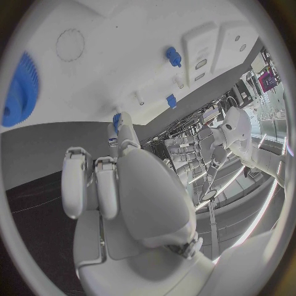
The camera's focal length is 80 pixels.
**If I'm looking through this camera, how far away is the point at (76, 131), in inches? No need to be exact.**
~5 in.

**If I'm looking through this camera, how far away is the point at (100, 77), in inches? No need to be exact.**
~3 in.

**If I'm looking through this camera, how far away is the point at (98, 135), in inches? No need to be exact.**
~7 in.

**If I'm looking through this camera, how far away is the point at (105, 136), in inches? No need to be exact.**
~8 in.

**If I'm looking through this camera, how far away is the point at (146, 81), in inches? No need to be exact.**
~4 in.

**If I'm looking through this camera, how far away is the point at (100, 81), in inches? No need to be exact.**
~3 in.

